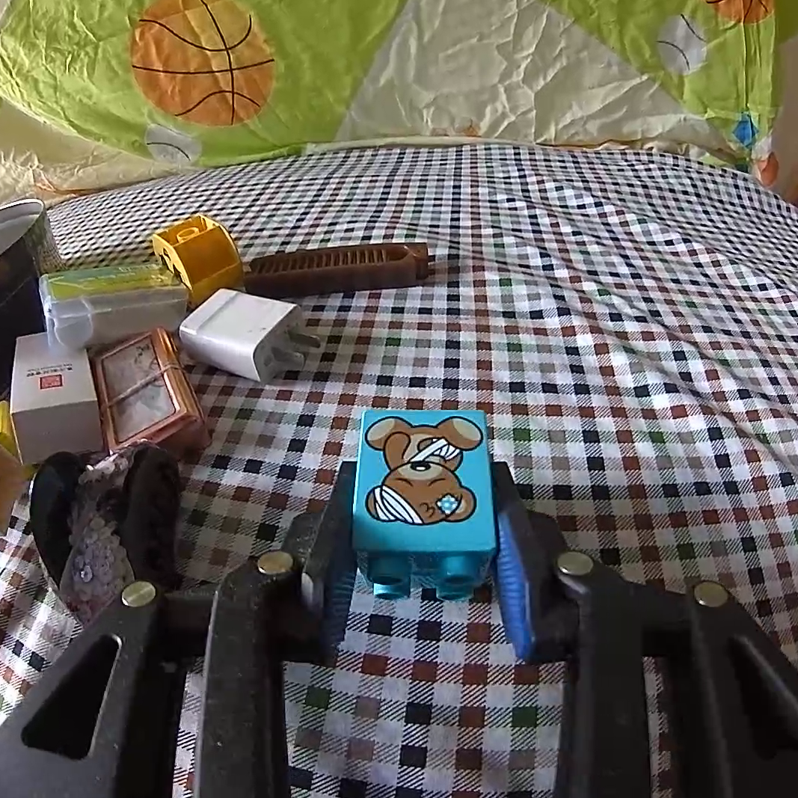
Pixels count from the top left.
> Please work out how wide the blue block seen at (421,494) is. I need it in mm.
31 millimetres
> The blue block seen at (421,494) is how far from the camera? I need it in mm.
99 millimetres
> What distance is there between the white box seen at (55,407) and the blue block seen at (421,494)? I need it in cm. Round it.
15 centimetres
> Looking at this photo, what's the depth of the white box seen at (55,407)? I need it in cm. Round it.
14 centimetres
